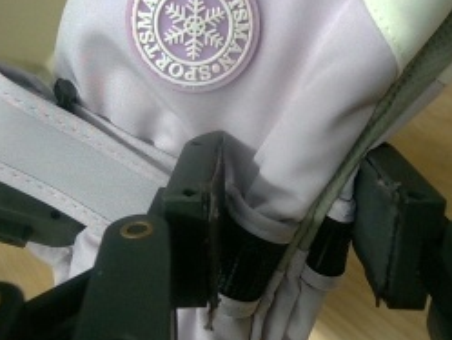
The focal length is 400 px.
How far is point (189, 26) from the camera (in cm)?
8.6
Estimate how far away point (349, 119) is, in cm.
8.1
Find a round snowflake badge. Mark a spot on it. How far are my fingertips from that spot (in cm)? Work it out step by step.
Where the fingertips would meet: pixel (277, 171), depth ≈ 11.2 cm
Round snowflake badge: pixel (191, 6), depth ≈ 8.5 cm
Ahead = object depth - fingertip depth = 8.5 - 11.2 = -2.7 cm
Right of the fingertips ≈ -2.1 cm
Down from the fingertips ≈ -3.7 cm
Total distance = sqrt(ahead^2 + right^2 + down^2) = sqrt((-2.7)^2 + (-2.1)^2 + (-3.7)^2) = 5.0 cm
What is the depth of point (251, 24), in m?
0.085
